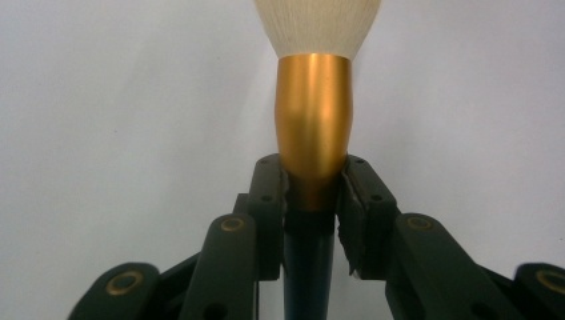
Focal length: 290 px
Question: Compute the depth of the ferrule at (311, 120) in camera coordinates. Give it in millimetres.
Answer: Looks like 77 mm.

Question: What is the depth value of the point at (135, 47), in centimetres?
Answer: The depth is 14.7 cm.

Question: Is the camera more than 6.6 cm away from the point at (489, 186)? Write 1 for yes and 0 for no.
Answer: 1

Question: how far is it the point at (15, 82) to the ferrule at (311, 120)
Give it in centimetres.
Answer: Straight line: 14.9 cm.

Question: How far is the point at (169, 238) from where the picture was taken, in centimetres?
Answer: Around 13.1 cm.

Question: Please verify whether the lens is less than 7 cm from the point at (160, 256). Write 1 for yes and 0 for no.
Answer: 0

